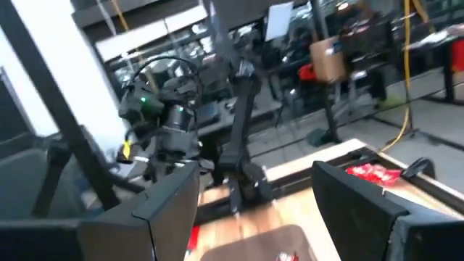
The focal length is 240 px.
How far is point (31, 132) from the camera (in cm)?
204.6
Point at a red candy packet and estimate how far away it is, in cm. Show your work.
Location: (374, 173)
Opposite edges: (348, 167), (396, 179)
Span in pixels = √((396 - 348)² + (179 - 167)²) = 49 px
True span ≈ 12.0 cm
Depth = focal length × true span / span in pixels = 240 × 12.0 / 49 = 58.8 cm
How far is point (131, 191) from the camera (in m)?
0.62
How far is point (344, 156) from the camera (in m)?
0.72
